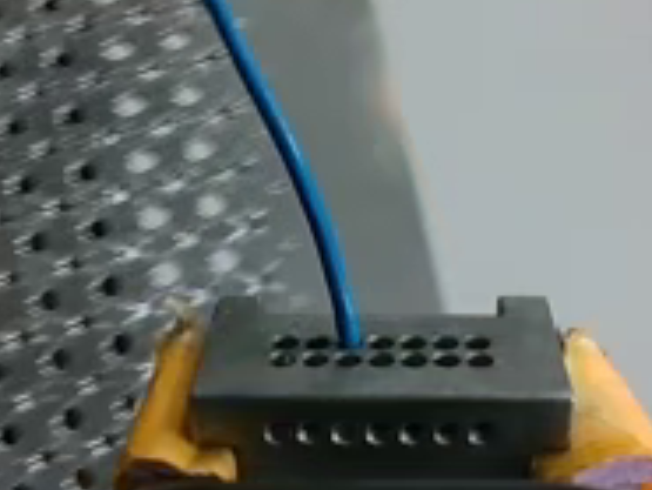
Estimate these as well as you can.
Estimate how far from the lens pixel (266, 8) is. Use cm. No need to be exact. Approximately 38 cm.
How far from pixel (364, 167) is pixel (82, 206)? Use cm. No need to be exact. Approximately 10 cm.
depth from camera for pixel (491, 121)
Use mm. Approximately 391 mm.
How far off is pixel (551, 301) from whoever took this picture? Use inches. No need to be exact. Approximately 15 in.
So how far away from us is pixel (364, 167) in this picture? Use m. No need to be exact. Approximately 0.38 m.
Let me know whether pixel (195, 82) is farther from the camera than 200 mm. Yes.
